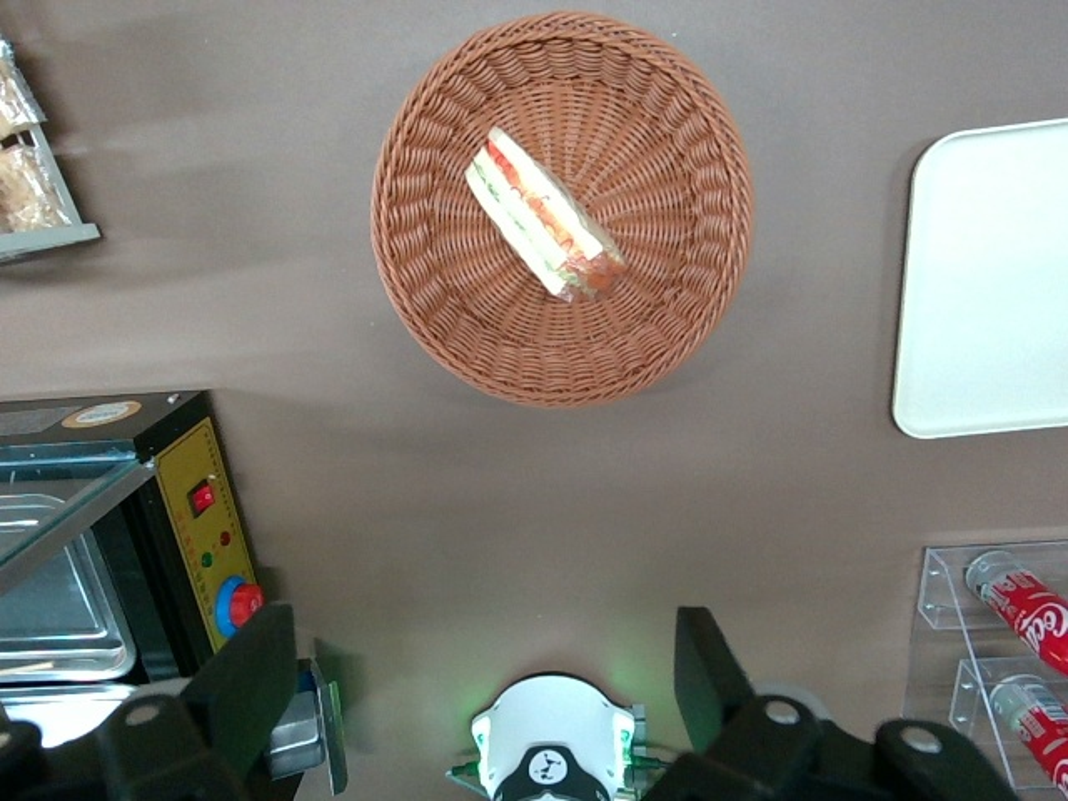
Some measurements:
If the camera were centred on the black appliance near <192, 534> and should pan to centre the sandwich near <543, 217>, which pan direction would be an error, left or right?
left
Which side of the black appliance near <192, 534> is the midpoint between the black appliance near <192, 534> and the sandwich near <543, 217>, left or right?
right
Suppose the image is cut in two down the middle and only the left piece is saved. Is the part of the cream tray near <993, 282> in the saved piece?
no
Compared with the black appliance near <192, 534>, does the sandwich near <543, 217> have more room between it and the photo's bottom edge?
yes
